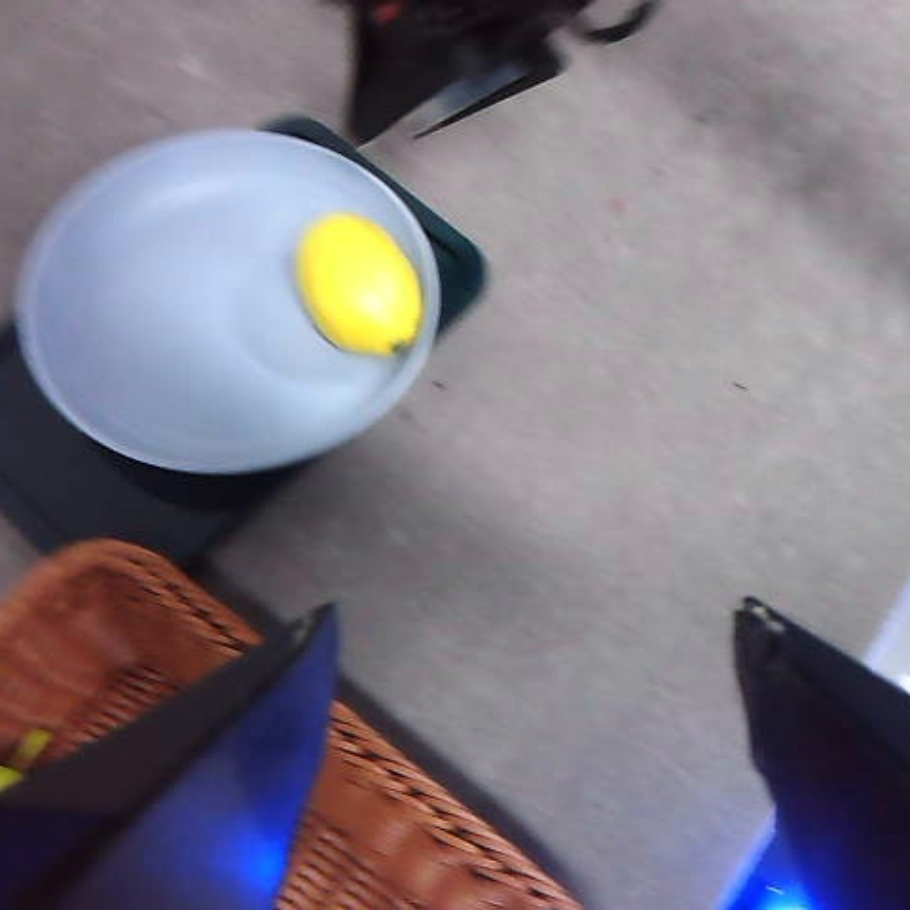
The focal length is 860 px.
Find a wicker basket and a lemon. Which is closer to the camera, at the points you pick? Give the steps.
Wicker basket: at (90, 628), depth ≈ 36.9 cm
Lemon: at (357, 283), depth ≈ 42.2 cm
Depths: 36.9 < 42.2
Answer: wicker basket
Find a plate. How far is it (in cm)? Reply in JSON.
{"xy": [165, 323], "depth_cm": 45.9}
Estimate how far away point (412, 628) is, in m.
0.410
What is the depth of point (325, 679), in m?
0.098
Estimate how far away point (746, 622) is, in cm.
10.3
